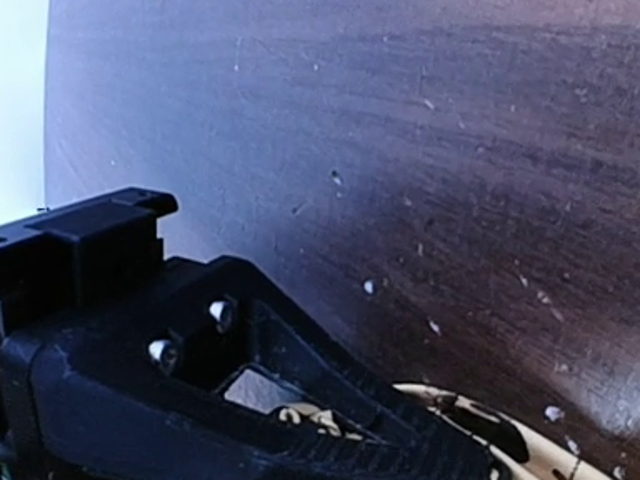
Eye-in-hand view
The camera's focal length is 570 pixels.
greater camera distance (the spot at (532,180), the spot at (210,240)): the spot at (210,240)
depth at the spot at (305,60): 14.5 cm
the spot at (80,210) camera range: 12.1 cm
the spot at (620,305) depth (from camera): 8.1 cm
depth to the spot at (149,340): 10.3 cm
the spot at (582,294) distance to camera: 8.6 cm
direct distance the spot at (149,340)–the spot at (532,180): 7.6 cm
